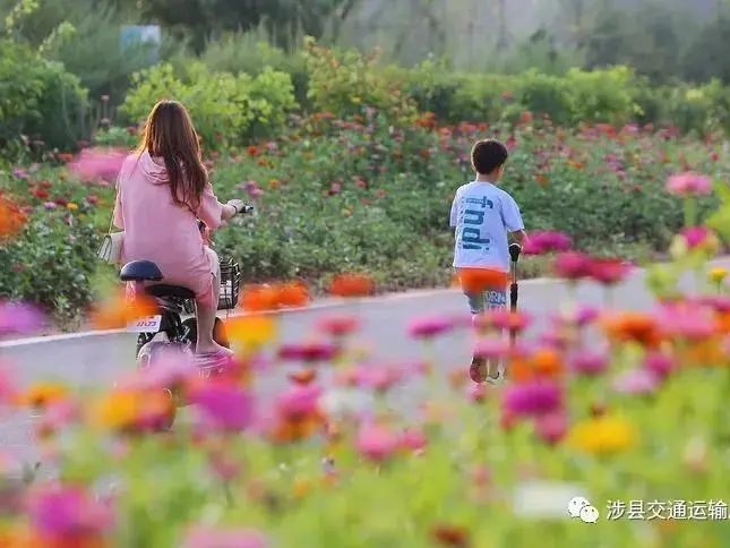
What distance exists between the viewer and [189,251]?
578 inches

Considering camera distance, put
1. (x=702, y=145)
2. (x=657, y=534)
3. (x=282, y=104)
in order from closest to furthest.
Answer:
(x=657, y=534), (x=282, y=104), (x=702, y=145)

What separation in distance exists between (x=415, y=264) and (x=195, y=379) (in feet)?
75.1

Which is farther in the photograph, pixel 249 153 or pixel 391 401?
pixel 249 153

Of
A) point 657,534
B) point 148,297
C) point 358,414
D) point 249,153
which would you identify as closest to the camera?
point 657,534

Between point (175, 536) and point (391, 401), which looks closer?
point (175, 536)

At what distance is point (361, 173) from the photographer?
35.0 metres

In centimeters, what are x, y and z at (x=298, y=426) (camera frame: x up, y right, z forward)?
(-28, -12, 608)

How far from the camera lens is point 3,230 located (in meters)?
9.93

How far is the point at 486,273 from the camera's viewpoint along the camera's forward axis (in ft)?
29.5

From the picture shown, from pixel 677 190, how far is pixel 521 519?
3.01 meters

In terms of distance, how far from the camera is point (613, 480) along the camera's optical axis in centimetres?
597

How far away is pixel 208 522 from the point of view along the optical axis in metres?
5.59

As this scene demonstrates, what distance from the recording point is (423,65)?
158ft

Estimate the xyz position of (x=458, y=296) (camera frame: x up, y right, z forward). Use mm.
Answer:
(-182, 773, 27190)

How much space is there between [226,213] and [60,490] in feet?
33.1

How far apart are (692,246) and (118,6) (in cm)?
5144

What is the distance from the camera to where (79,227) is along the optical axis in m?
24.7

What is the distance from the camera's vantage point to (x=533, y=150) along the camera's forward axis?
39.2m

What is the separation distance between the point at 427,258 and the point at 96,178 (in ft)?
11.1

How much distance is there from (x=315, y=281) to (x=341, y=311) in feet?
5.84

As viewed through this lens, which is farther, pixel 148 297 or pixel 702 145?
pixel 702 145

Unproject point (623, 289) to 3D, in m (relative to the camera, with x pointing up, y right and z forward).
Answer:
(-0.13, 2.28, 29.21)
